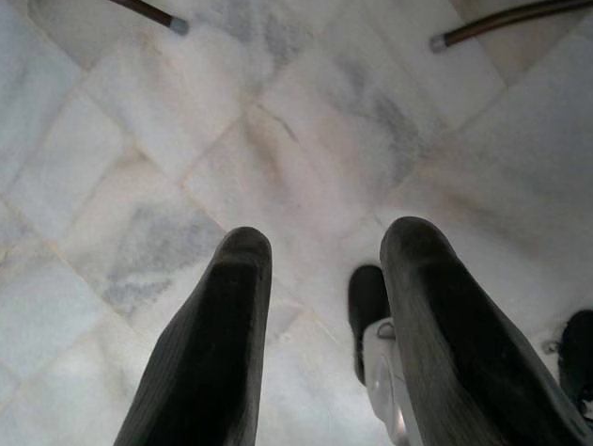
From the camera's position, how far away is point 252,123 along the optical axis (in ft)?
2.263

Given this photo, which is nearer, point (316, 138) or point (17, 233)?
point (316, 138)

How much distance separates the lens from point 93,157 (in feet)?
2.394

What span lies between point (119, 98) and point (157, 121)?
90 mm

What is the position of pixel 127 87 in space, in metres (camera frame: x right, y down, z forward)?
(-0.321, -0.258, 0.722)

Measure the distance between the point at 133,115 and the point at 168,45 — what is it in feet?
0.477

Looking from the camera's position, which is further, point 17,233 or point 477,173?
point 17,233

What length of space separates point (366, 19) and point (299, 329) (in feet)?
1.839

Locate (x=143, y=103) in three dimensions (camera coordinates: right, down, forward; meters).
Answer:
(-0.288, -0.226, 0.717)

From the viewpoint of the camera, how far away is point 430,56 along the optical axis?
653mm

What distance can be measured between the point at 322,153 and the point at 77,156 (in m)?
0.472

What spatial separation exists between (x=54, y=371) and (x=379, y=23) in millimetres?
889

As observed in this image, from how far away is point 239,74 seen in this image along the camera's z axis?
0.694 meters

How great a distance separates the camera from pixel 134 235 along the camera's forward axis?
715mm

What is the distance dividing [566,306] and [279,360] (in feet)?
1.618

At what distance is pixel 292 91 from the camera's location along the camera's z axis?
2.237ft

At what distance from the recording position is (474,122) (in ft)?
2.117

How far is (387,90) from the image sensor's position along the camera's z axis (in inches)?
26.08

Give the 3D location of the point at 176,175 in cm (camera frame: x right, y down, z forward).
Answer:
(-22.2, -8.8, 70.6)

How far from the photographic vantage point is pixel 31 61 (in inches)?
29.66

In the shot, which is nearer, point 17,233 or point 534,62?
point 534,62
